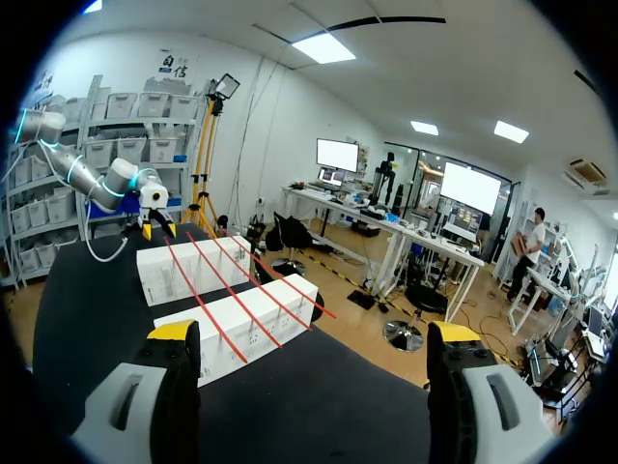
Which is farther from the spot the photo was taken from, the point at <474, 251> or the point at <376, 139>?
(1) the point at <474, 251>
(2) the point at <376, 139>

2

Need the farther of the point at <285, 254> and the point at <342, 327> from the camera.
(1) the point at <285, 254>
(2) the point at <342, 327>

1

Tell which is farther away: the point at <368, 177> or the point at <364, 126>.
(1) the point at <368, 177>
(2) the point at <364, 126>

1

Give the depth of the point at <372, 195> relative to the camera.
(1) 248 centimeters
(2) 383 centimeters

2

